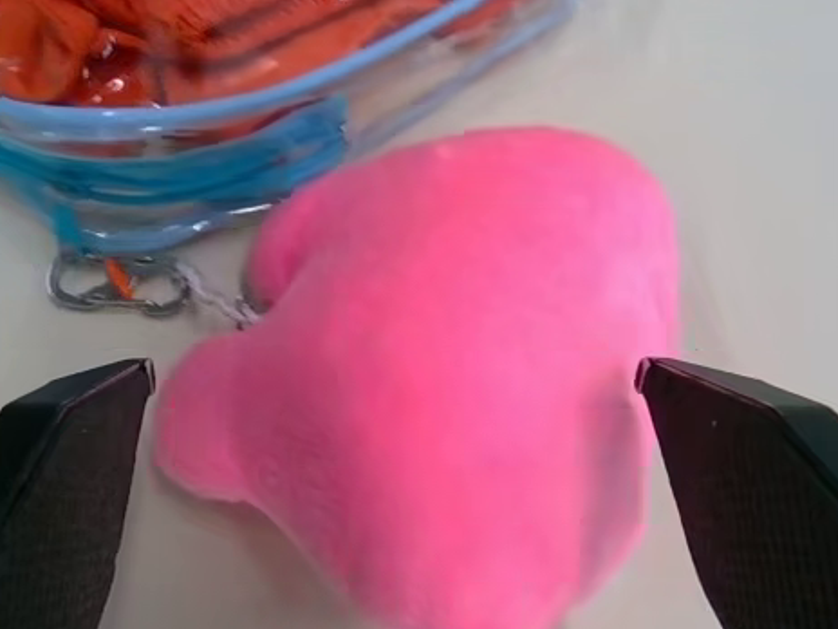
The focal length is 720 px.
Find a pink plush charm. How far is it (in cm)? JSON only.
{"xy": [427, 411], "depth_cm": 8.9}
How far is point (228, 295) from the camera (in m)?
0.154
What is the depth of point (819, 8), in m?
0.234
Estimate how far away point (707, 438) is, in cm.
8.4
